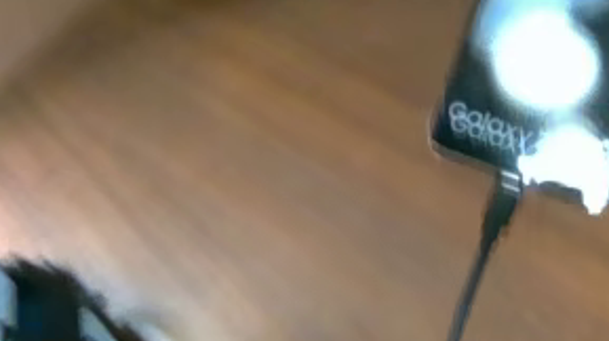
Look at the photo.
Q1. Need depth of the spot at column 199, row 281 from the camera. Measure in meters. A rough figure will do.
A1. about 0.60 metres

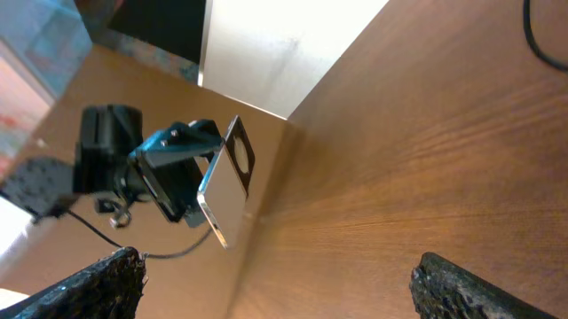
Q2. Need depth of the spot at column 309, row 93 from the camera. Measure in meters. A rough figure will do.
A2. about 0.98 metres

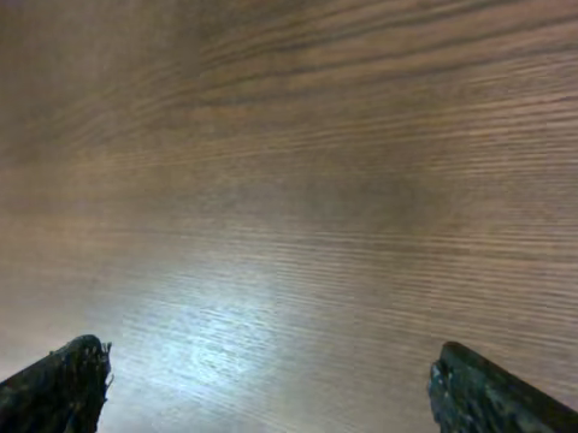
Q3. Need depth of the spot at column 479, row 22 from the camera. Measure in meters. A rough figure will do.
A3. about 0.14 metres

